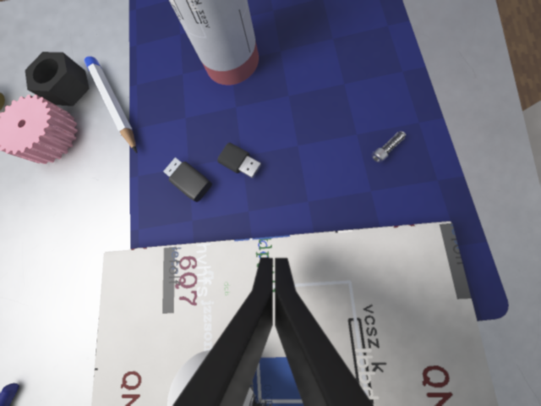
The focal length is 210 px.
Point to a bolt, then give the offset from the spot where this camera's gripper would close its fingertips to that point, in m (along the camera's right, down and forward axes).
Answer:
[387, 148], offset (0.079, -0.072, 0.044)

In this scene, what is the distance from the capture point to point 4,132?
17.6 cm

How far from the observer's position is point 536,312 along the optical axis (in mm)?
125

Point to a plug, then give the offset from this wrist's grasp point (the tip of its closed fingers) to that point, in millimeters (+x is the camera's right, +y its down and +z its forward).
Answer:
(188, 179), offset (-63, -52, 55)

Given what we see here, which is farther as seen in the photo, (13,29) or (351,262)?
(13,29)

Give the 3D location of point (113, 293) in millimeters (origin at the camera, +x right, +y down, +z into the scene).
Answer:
(-102, 58, 139)

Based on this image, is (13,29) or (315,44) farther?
(13,29)

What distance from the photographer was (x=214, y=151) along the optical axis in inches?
6.76

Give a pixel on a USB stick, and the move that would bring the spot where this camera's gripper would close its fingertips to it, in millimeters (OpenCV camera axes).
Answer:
[238,160], offset (-25, -66, 54)

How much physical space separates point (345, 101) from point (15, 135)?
26.5 cm

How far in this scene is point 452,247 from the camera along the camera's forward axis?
0.391ft

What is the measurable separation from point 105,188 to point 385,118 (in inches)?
9.02

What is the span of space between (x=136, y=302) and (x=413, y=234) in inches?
6.83

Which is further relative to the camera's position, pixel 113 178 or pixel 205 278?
pixel 113 178

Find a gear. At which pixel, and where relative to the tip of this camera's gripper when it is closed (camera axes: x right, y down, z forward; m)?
(36, 129), offset (-0.189, -0.093, 0.068)

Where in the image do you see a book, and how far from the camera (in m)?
(345,282), 0.123 m

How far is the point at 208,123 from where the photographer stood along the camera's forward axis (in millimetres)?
177

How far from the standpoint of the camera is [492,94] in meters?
0.153

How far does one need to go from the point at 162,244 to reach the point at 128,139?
91 mm

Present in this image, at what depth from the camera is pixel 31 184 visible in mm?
189

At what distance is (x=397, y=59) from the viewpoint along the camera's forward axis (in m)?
0.167

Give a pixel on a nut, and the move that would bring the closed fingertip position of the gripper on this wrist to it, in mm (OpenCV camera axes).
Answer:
[62, 84], offset (-180, -137, 81)

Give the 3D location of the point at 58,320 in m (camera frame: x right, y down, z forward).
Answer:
(-0.159, 0.089, 0.161)
